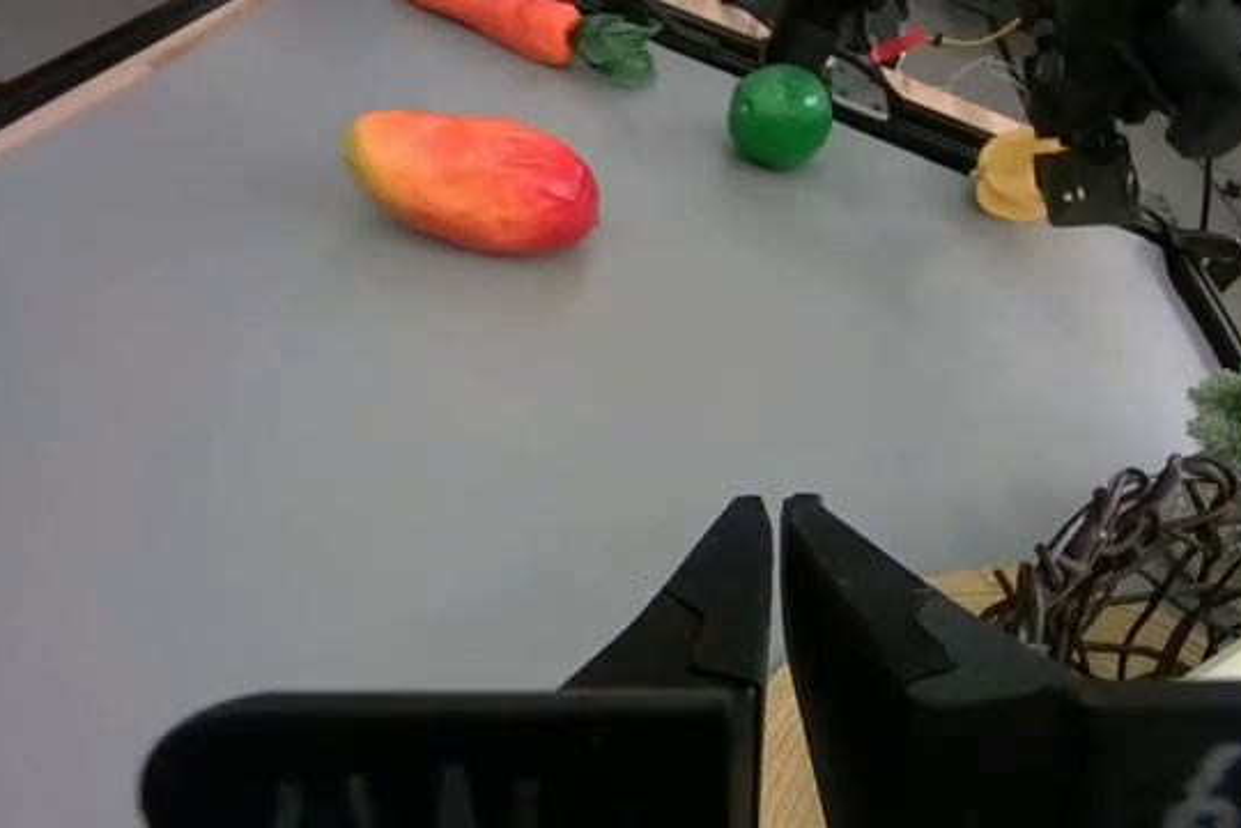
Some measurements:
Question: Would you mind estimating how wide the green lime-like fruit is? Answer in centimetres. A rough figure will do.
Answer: about 7 centimeters

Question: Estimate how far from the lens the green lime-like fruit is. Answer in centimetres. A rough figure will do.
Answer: about 48 centimeters

